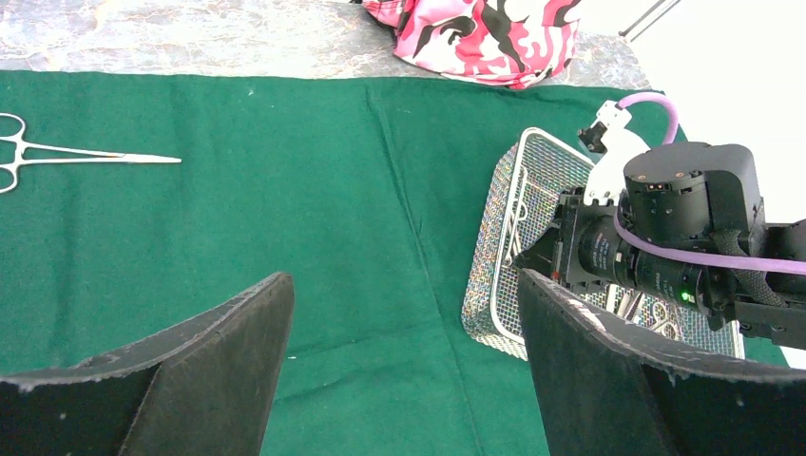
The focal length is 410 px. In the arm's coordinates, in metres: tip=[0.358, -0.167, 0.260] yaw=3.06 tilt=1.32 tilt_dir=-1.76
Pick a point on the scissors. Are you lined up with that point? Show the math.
Scissors: at (105, 157)
Going straight down, the gripper lands at: (302, 355)
Error right in the picture ≈ -0.182 m
Error up in the picture ≈ 0.154 m
Picture right, in the arm's axes = (cos(yaw), sin(yaw)) = (cos(3.06), sin(3.06)) = (-0.997, 0.082)
Picture up, in the arm's axes = (-sin(yaw), cos(yaw)) = (-0.082, -0.997)
Move = error right * picture right + error up * picture up = -0.182 * (-0.997, 0.082) + 0.154 * (-0.082, -0.997) = (0.169, -0.168) m
Target = tip + move = (0.358, -0.167) + (0.169, -0.168) = (0.527, -0.335) m
Length of the move = sqrt(0.169^2 + (-0.168)^2) = 0.238 m
Lined up (within 0.02 m)? 0.238 >= 0.02, so no
